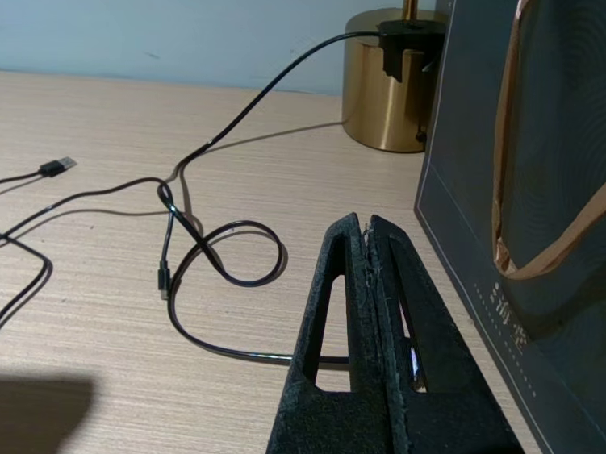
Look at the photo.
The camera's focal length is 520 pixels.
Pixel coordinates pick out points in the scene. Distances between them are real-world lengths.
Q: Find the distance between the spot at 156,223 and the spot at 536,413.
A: approximately 32.7 centimeters
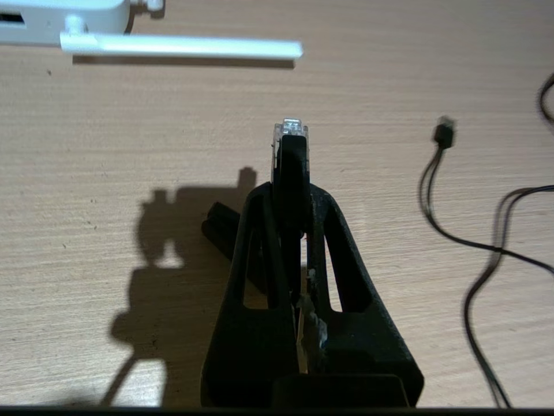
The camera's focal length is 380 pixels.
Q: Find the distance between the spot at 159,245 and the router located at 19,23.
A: approximately 18.6 centimeters
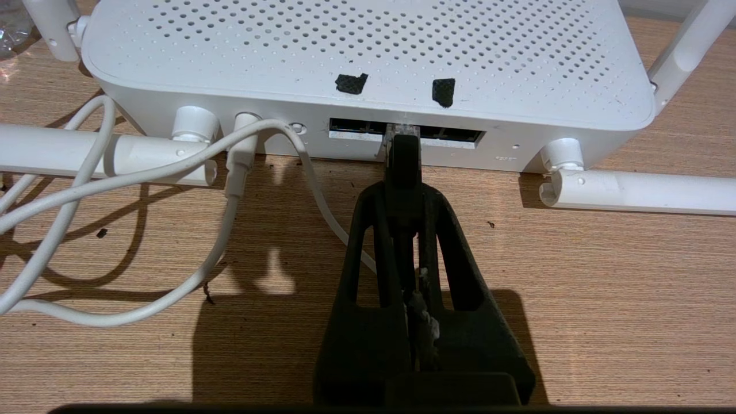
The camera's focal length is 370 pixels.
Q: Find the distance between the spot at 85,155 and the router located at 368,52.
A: approximately 9.4 centimeters
